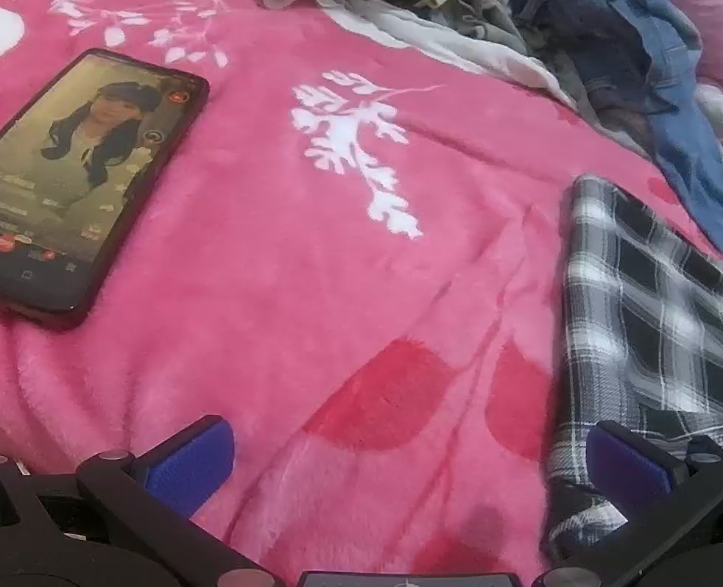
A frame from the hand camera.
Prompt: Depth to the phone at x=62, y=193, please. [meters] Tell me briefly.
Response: 0.177 m or so.

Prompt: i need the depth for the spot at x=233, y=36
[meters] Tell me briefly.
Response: Looks like 0.319 m.

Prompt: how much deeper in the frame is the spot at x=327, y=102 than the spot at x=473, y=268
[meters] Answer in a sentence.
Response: The spot at x=327, y=102 is 0.064 m farther back.

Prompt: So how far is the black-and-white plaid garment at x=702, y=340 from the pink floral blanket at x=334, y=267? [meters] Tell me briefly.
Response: 0.204 m or so.

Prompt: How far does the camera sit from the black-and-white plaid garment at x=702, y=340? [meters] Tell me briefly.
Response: 0.259 m.

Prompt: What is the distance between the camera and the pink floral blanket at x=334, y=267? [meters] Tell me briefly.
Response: About 0.209 m.

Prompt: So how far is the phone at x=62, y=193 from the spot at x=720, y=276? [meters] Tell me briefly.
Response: Just about 0.373 m.

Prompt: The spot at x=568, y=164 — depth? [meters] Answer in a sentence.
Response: Its depth is about 0.392 m.

